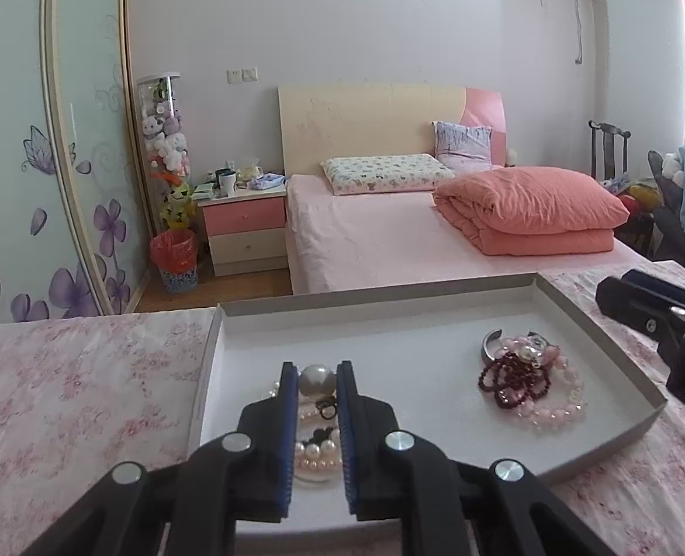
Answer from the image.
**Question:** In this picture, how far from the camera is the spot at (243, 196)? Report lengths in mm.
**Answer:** It's 1776 mm away.

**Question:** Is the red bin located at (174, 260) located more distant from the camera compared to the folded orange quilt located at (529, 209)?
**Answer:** Yes.

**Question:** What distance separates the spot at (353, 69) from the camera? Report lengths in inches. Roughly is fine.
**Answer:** Looks like 75 in.

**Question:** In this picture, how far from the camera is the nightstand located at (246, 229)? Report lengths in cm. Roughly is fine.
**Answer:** 186 cm, roughly.

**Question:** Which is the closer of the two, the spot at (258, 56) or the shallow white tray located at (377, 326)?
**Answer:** The shallow white tray located at (377, 326) is in front.

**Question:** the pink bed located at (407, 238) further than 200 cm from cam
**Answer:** No.

